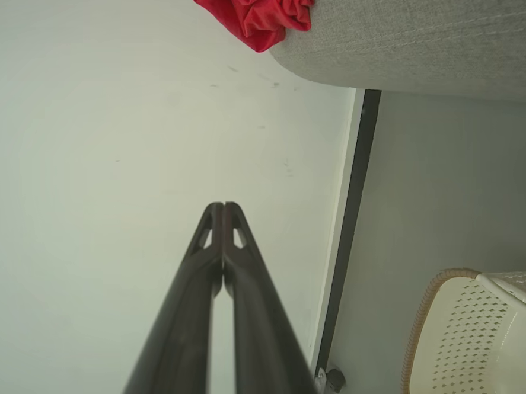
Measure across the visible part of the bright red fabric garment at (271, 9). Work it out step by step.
Physical span ≈ 10.0 cm
Edges: (207, 9), (308, 9)
Apparent span = 308 − 207 = 101 px
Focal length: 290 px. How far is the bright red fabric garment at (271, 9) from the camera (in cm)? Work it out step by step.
Distance = focal length × physical span / apparent span = 290 × 10.0 / 101 = 28.7 cm
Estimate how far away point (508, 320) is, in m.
0.413
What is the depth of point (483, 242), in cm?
45.1
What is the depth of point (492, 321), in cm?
42.0
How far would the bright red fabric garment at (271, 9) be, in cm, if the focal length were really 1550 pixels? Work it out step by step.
Distance = focal length × physical span / apparent span = 1550 × 10.0 / 101 = 153.5 cm
